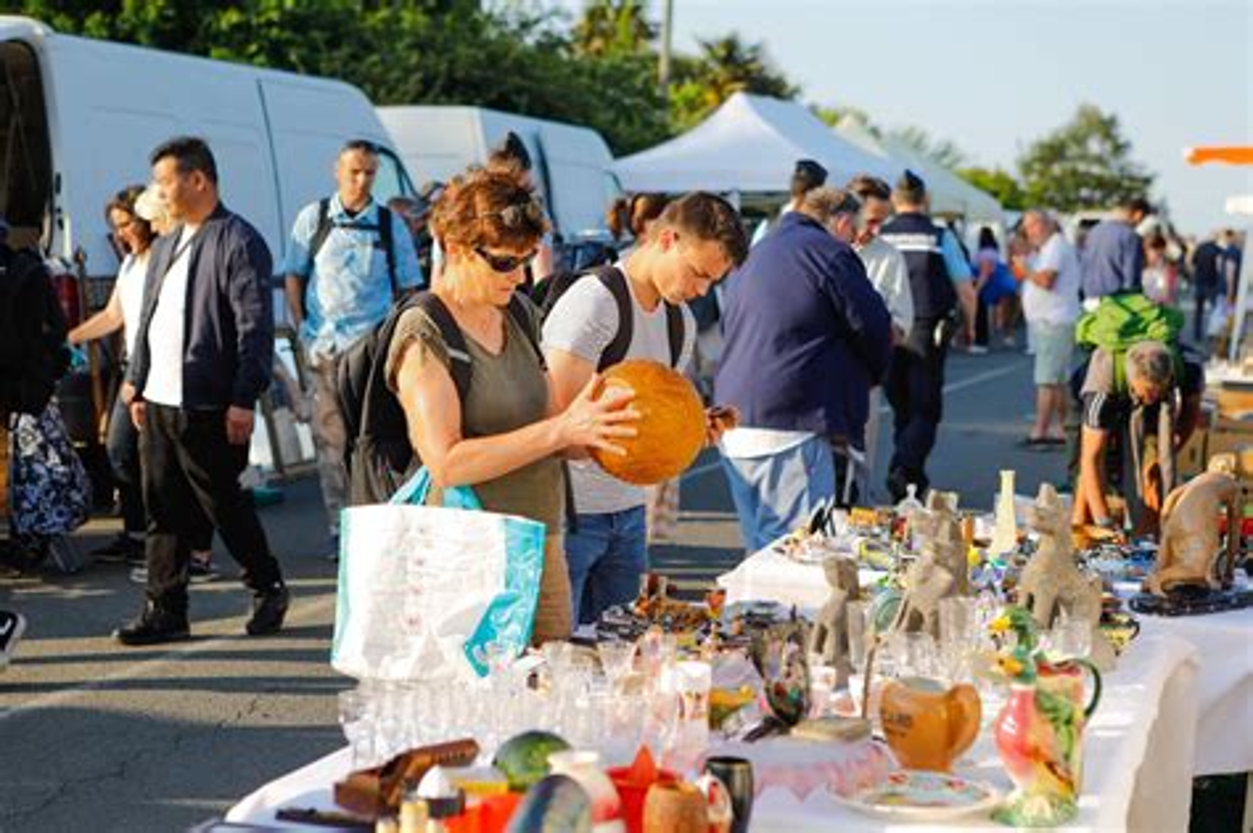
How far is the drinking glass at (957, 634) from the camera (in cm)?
391.8
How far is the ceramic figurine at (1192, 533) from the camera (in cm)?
512.5
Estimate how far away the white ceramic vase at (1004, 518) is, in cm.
558.2
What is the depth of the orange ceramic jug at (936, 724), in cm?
334.2
